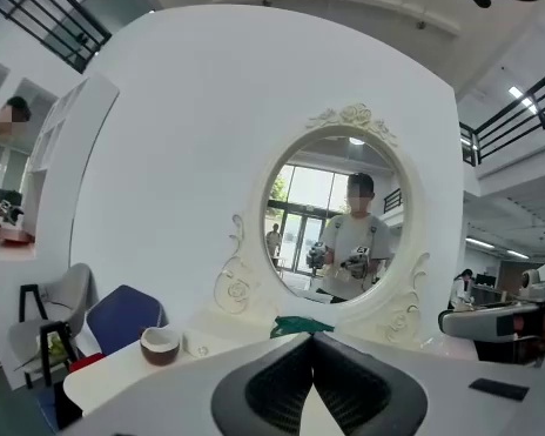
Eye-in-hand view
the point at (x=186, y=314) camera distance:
22 in
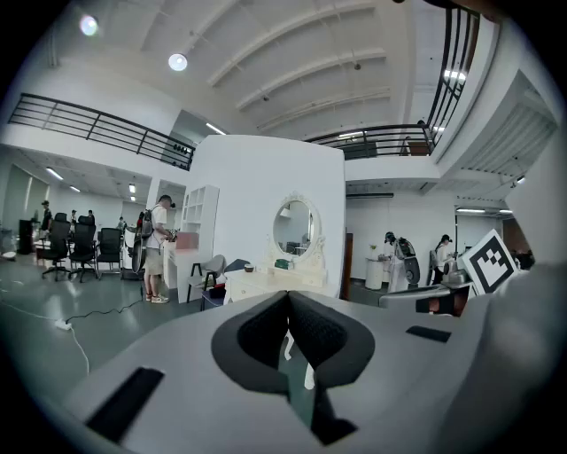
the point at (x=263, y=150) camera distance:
67 in
